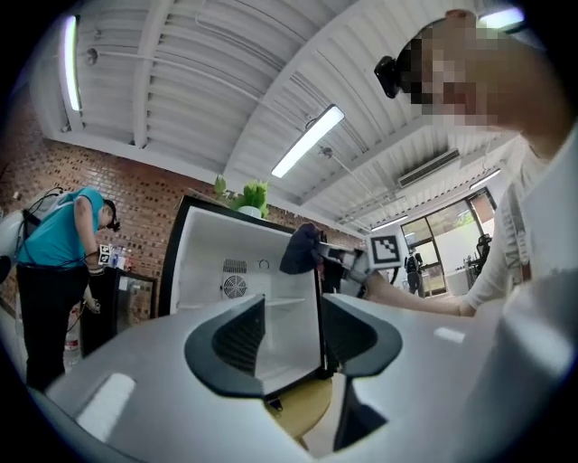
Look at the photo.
**Looking at this photo, is the cloth seen at (300, 249) or the fridge seen at (203, 261) farther from where the picture was taken?
A: the fridge
B: the cloth**
A

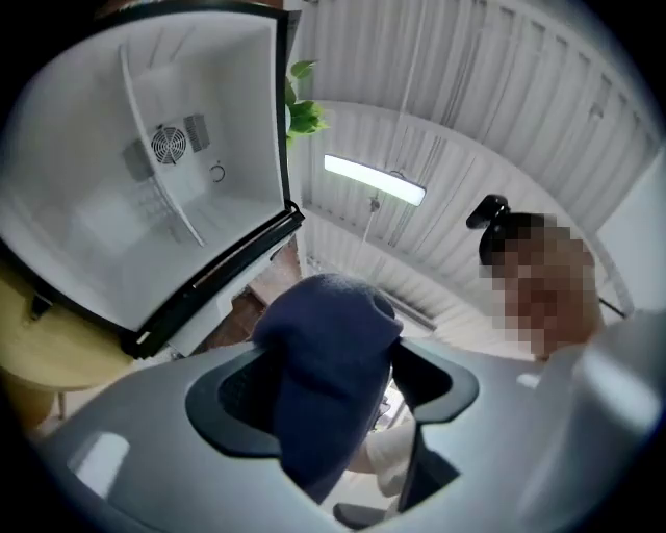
**Looking at this photo, is the spot at (337, 158) or the spot at (277, 264) farther from where the picture was taken?
A: the spot at (337, 158)
B: the spot at (277, 264)**
B

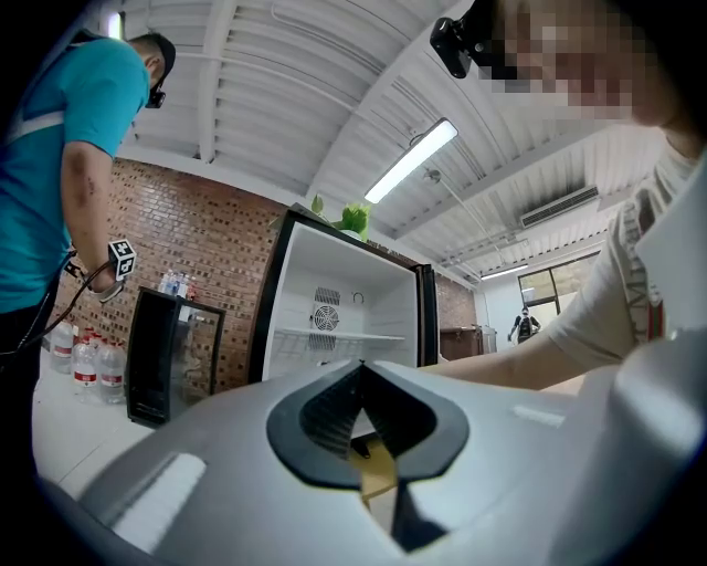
**Looking at this photo, is the spot at (210, 176) or the fridge seen at (344, 316) farther from where the picture was taken?
A: the spot at (210, 176)
B: the fridge seen at (344, 316)**
A

